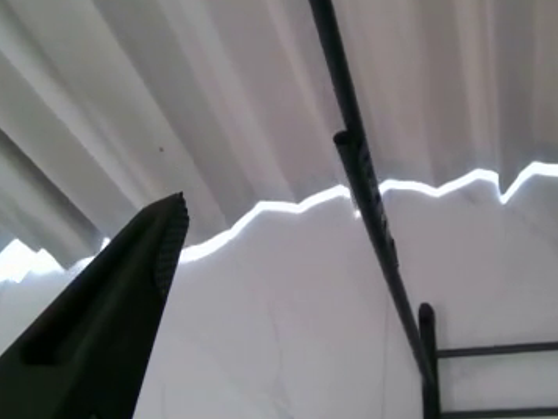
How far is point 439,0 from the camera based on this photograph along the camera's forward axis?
1.010 metres

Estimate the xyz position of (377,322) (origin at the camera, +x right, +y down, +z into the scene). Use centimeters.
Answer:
(23.8, 27.3, 120.2)

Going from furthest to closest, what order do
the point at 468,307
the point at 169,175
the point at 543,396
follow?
the point at 169,175, the point at 468,307, the point at 543,396

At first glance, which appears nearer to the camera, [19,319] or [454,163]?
[454,163]

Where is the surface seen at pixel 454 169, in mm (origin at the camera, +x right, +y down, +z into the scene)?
(475, -108, 1340)

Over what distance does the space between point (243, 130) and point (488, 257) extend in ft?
2.279

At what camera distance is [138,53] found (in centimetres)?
113.9

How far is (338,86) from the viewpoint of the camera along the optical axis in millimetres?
532

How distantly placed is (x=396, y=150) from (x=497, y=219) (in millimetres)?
321

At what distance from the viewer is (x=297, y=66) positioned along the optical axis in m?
1.160

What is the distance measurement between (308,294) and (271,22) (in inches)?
25.90

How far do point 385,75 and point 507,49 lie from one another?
0.271m

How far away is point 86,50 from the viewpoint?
1.120 m

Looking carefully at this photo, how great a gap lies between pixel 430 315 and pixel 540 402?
29.4cm

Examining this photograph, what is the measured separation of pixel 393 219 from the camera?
4.522 feet

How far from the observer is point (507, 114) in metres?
1.164

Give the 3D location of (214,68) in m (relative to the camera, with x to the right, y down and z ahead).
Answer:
(-0.141, -0.320, 1.187)

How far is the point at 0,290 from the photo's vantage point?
5.482ft

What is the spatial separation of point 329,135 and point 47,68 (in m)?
0.640

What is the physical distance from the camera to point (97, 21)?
1.075 metres

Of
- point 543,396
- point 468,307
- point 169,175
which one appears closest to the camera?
point 543,396

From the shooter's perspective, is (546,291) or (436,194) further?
(436,194)
